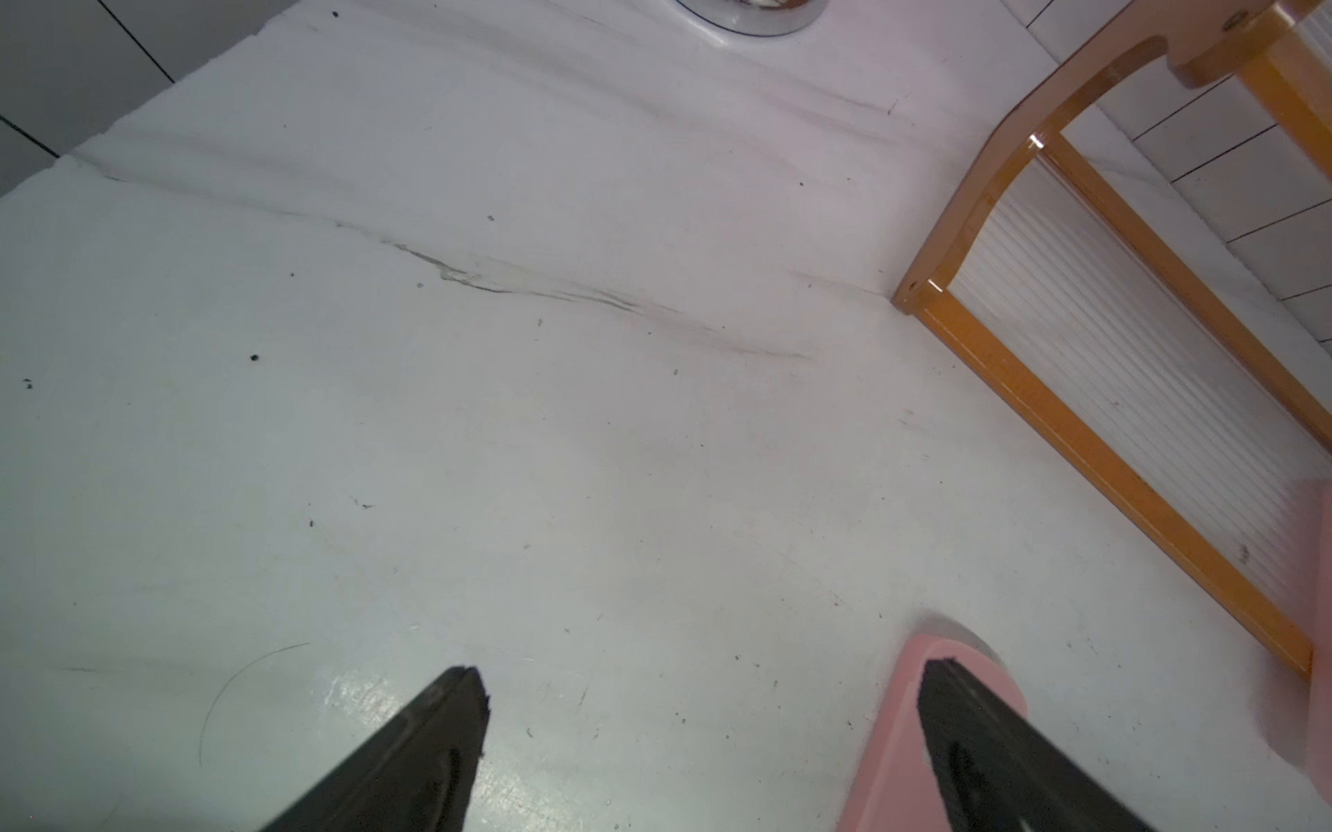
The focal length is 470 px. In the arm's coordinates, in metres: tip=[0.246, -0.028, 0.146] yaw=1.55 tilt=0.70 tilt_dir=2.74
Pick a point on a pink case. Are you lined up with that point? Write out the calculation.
Pink case: at (895, 799)
Going straight down, the gripper lands at: (601, 582)
Gap right in the image ≈ 0.153 m
Gap up in the image ≈ -0.109 m
Image right, in the arm's axes = (cos(yaw), sin(yaw)) = (cos(1.55), sin(1.55)) = (0.021, 1.000)
Image up, in the arm's axes = (-sin(yaw), cos(yaw)) = (-1.000, 0.021)
Move = gap right × image right + gap up × image up = 0.153 × (0.021, 1.000) + (-0.109) × (-1.000, 0.021) = (0.112, 0.151) m
Goal = tip + move = (0.246, -0.028) + (0.112, 0.151) = (0.358, 0.123) m
Length of the move = √(0.112² + 0.151²) = 0.188 m
Lined up (within 0.02 m)? 0.188 ≥ 0.02, so no
